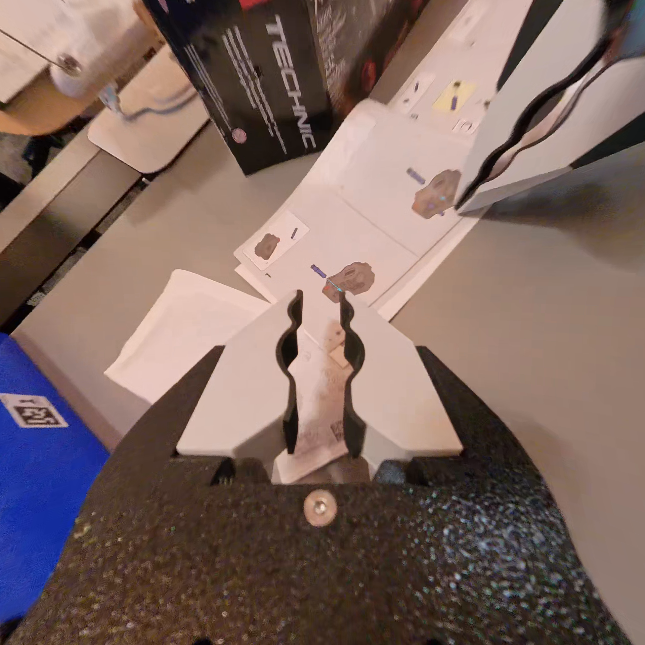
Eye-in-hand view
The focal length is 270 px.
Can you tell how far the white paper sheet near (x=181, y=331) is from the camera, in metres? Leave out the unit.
0.210

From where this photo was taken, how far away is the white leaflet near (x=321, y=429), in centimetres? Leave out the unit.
17.7

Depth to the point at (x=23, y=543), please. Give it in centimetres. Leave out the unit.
11.8

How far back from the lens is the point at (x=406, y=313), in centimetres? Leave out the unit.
18.7

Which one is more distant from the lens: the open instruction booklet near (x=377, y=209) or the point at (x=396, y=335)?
open instruction booklet near (x=377, y=209)

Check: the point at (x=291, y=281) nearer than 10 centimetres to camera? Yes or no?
No

